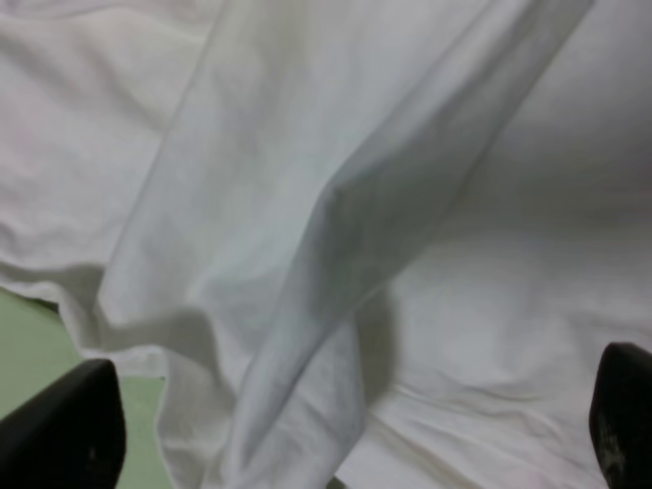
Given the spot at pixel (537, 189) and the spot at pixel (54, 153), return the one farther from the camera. The spot at pixel (54, 153) is the more distant one.
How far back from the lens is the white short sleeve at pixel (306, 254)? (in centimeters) Depth: 20.8cm.
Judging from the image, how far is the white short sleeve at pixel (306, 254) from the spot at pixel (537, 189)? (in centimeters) Best guess: 7.8cm.
